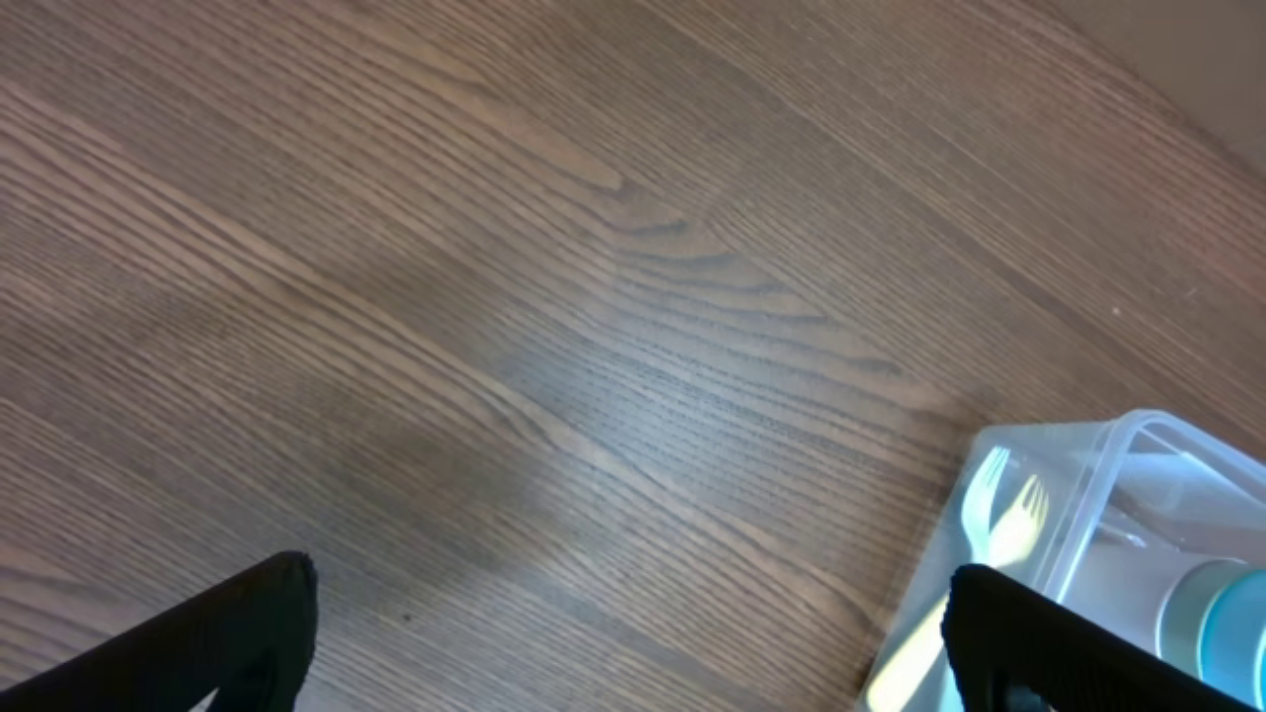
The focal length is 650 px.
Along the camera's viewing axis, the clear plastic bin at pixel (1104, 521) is 38.1 cm out.
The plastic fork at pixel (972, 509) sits 34.5 cm from the camera.
